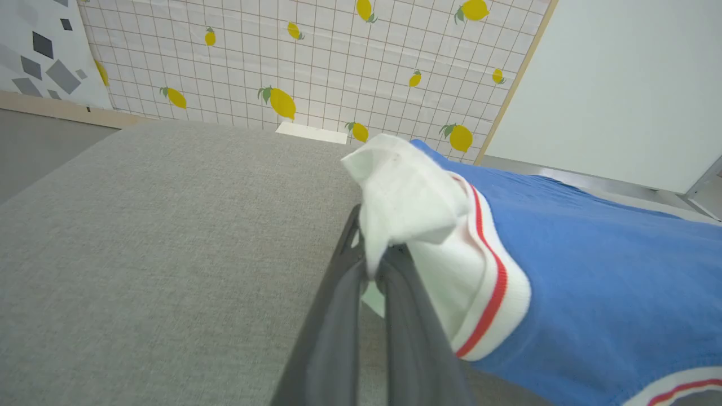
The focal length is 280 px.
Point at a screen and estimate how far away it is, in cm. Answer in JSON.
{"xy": [316, 56], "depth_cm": 78.4}
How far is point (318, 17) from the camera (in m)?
0.725
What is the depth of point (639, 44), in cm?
87.8
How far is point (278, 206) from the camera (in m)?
0.267
